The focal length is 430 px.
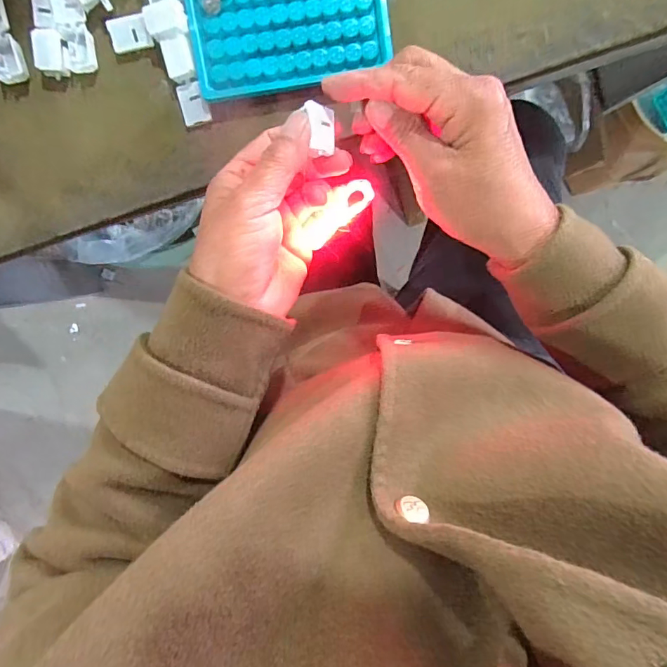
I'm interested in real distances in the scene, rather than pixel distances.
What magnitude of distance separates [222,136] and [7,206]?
0.534 feet

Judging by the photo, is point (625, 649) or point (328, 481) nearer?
point (625, 649)

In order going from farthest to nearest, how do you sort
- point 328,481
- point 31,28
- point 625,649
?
1. point 31,28
2. point 328,481
3. point 625,649

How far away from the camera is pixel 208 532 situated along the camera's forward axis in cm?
17.0

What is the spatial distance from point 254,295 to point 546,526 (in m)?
0.175

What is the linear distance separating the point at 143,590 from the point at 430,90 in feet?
0.816

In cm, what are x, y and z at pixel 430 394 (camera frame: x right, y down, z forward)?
(5.2, 3.3, 23.2)

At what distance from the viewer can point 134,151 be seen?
30.8cm

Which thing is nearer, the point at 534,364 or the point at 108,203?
the point at 534,364

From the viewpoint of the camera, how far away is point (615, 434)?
0.186m

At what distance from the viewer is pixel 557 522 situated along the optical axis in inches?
6.88

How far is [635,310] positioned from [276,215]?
0.650ft

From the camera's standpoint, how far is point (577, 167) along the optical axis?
73.3cm

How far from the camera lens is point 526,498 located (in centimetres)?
18.2

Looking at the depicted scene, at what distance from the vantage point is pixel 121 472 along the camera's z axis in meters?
0.241

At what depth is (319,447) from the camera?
0.666 feet

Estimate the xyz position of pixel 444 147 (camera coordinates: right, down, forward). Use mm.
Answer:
(57, -96, 224)

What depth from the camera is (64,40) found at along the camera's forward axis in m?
0.288

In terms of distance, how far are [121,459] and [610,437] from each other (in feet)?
0.804

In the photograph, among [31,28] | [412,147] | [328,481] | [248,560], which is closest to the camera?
[248,560]

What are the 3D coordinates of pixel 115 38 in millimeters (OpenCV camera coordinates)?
(-146, -198, 291)

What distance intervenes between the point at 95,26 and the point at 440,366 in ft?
1.044
